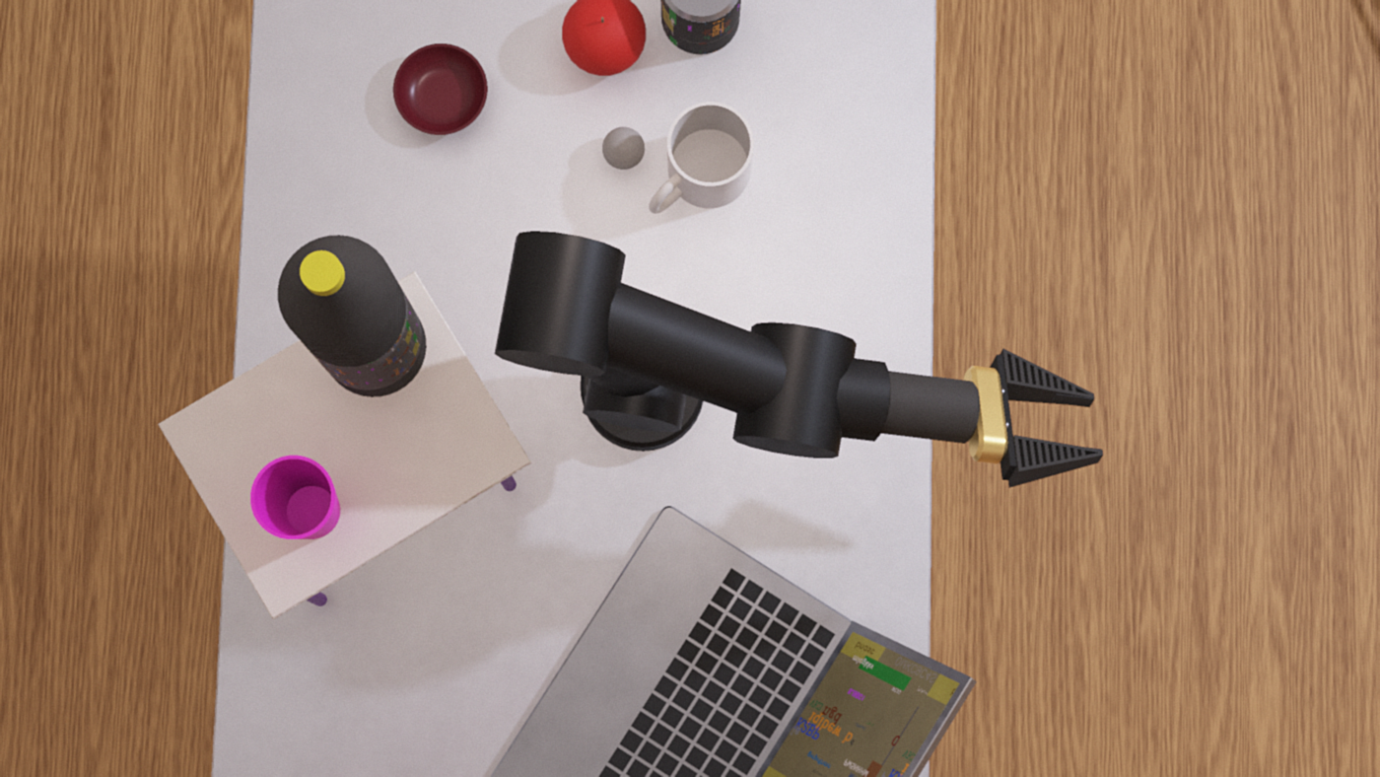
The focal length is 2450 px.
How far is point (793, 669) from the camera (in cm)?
220.3
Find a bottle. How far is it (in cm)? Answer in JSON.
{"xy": [352, 315], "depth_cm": 180.5}
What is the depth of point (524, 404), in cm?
225.3
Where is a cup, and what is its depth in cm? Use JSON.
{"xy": [295, 499], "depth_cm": 204.3}
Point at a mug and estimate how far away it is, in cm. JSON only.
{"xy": [706, 158], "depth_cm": 228.5}
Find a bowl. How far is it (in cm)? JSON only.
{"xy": [440, 89], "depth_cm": 229.4}
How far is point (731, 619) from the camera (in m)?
2.210
